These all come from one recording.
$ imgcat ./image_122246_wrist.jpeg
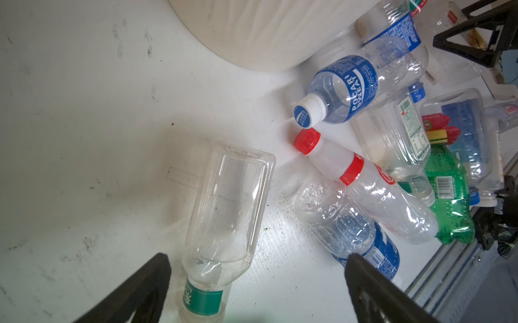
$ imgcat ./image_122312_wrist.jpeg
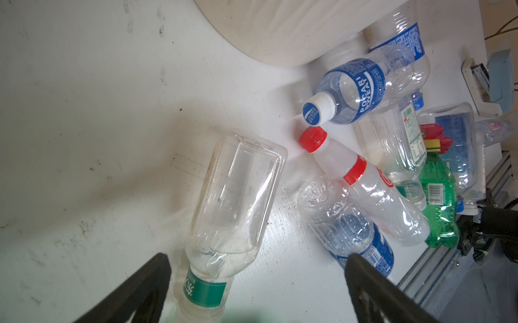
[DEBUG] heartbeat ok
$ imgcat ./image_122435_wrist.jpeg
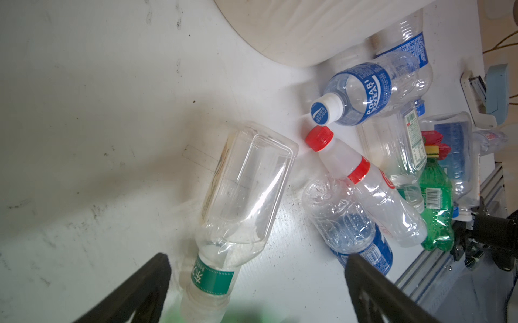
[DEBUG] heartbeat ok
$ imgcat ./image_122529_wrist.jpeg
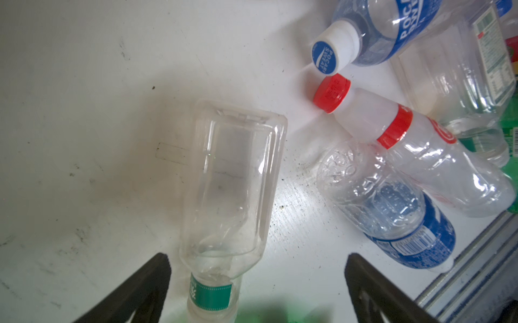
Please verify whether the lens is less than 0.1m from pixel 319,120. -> no
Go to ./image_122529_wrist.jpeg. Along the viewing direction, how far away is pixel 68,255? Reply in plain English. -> The depth is 0.136m.
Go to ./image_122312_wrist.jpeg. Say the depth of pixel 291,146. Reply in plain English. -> 0.223m.
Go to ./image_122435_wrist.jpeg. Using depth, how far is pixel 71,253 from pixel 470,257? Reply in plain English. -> Close to 0.751m.
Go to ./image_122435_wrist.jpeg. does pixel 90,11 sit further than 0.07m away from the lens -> yes
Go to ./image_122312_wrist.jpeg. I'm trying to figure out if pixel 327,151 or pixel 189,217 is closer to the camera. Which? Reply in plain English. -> It looks like pixel 189,217 is nearer.
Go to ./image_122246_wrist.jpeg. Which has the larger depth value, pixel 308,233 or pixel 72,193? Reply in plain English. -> Pixel 308,233 is further.
